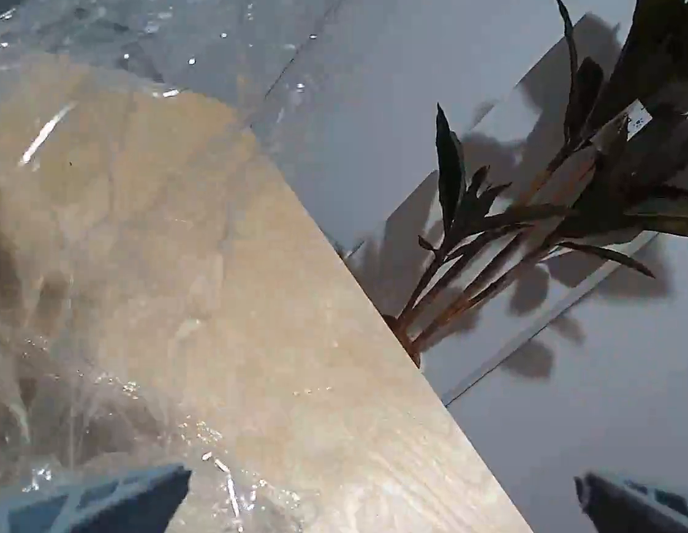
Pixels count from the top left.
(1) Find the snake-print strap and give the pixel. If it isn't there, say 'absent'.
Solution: absent
(2) How far does the camera sit from the surface at [451, 302]?
Solution: About 1559 mm
(3) From the camera, how far is the surface at [416, 98]?
Solution: About 1877 mm
(4) I'm checking: the table seen at [328, 420] further than 800 mm from the camera? If it isn't there, say 'absent'.
Solution: No
